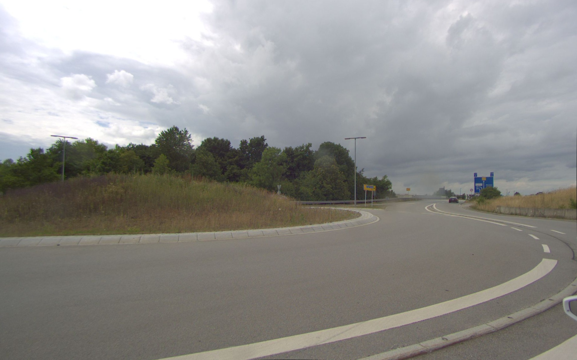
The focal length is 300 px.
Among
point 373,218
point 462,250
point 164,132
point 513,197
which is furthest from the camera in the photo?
point 164,132

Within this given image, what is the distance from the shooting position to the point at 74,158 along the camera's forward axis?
63.9 metres

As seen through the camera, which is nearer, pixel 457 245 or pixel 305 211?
pixel 457 245

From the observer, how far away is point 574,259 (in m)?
6.68

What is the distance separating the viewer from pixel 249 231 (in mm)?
9452

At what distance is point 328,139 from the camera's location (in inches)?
2717

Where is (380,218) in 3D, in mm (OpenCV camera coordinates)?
(4641, 1820, 15397)

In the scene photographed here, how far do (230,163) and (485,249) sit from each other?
5719cm

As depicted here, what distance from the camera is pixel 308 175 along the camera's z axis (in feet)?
172

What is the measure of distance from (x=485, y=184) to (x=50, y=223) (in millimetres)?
68850

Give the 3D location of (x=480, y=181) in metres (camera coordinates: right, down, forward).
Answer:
(42.80, -0.21, 66.60)

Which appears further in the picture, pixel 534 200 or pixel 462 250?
pixel 534 200

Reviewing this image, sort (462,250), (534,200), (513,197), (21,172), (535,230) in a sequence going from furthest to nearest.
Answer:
(21,172)
(513,197)
(534,200)
(535,230)
(462,250)

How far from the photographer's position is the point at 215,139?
2519 inches

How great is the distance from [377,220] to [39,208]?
611 inches

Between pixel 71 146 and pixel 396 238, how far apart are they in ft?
247

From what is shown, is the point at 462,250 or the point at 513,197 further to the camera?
the point at 513,197

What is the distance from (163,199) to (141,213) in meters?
1.75

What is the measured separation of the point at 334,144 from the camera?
67865 mm

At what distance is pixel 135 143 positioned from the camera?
62.6 m

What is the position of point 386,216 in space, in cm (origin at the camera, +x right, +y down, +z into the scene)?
(547, 188, 1696)

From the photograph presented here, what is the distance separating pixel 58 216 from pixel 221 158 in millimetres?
50182

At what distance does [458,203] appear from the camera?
52.8 metres
